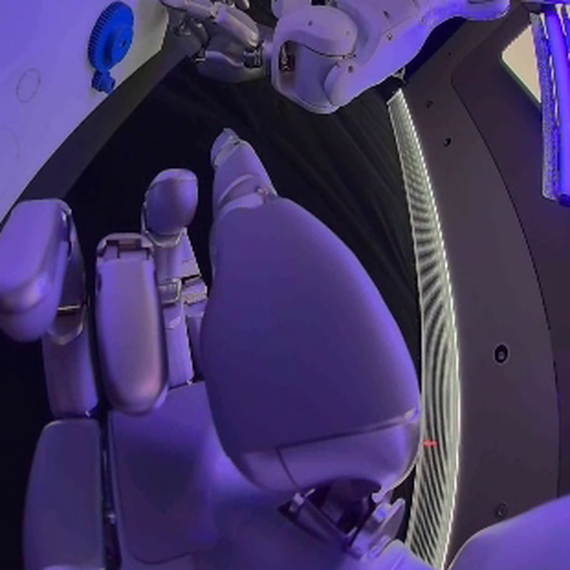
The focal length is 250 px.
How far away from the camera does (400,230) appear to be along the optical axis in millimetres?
1536

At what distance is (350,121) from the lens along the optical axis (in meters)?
1.512

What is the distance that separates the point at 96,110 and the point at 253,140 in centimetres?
63.6

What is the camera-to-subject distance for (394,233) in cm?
144.6

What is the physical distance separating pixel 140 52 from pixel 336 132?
1251mm

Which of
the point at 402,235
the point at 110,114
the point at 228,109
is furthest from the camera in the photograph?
the point at 402,235

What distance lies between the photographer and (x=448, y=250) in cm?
149.2

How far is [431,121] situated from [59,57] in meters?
2.700

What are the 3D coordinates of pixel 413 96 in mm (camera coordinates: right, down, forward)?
(1558, -1621, 2336)

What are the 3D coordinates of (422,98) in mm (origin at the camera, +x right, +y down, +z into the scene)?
(1580, -1515, 2196)

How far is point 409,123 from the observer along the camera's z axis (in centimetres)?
222.0

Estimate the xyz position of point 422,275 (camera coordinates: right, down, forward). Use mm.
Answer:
(911, -21, 1541)

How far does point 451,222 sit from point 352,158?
2.759ft

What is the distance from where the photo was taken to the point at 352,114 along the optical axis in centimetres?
158.9

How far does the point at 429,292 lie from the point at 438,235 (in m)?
0.352

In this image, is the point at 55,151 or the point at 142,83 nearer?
the point at 55,151

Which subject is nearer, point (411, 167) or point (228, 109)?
point (228, 109)

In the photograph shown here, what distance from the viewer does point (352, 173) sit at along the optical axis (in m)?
1.266

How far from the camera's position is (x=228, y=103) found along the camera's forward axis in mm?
742

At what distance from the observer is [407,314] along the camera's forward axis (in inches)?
51.60

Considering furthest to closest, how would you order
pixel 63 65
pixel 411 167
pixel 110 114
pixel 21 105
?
pixel 411 167 → pixel 110 114 → pixel 63 65 → pixel 21 105

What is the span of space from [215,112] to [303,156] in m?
0.417
